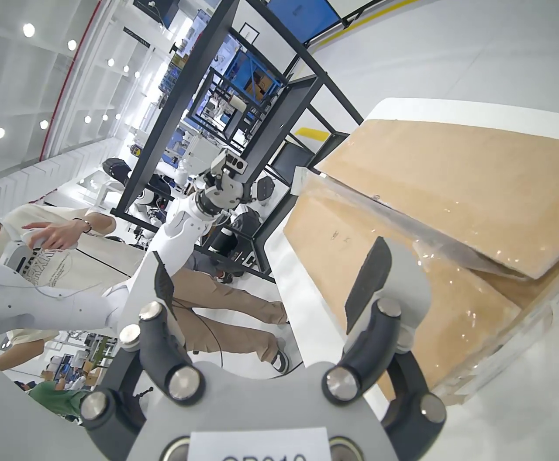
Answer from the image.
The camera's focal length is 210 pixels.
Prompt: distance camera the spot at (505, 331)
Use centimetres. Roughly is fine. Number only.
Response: 13

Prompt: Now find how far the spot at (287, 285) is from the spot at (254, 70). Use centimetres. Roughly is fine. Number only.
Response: 323

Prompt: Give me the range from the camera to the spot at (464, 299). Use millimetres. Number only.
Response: 151

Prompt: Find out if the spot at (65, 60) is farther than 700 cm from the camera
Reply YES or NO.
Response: NO

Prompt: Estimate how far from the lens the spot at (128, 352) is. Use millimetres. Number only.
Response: 73

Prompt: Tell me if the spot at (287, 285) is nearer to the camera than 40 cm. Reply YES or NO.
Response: NO

